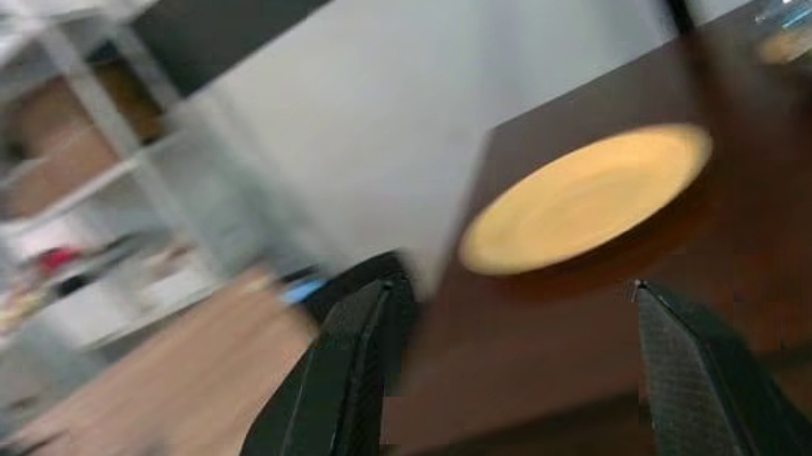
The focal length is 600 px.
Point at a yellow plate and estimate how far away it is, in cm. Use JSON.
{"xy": [605, 187], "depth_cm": 52.7}
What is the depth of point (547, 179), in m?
0.589
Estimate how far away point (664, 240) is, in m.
0.405
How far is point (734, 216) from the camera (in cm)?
38.4
